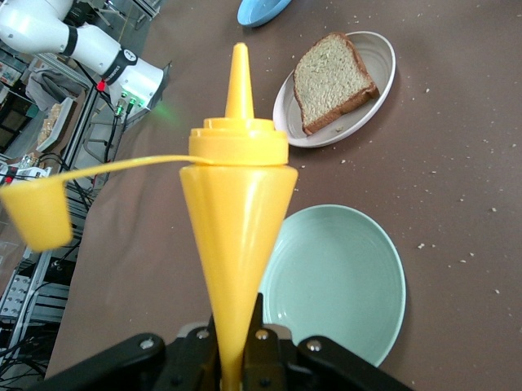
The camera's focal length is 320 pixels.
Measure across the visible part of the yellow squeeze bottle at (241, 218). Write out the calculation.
Actual size ≈ 3.4 cm
Edges: (187, 204), (279, 229)
Size in pixels = √((279 - 187)² + (229 - 204)²) = 95 px
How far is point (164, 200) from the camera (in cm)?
68.7
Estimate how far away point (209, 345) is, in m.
0.11
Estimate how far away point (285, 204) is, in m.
0.12
